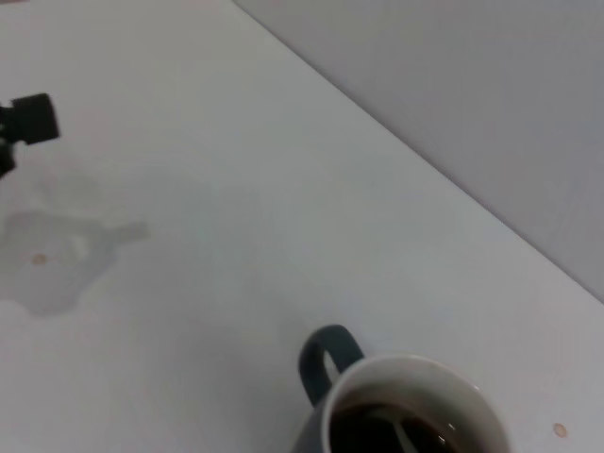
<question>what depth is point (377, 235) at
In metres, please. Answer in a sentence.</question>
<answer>The depth of point (377, 235) is 0.419m.</answer>
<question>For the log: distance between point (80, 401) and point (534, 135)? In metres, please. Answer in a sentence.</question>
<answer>The distance of point (80, 401) from point (534, 135) is about 0.326m.</answer>
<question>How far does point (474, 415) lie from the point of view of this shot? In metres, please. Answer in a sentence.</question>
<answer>Looking through the camera, point (474, 415) is about 0.246m away.</answer>
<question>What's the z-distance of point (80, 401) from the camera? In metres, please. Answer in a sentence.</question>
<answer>From the viewpoint of this photo, point (80, 401) is 0.297m away.</answer>
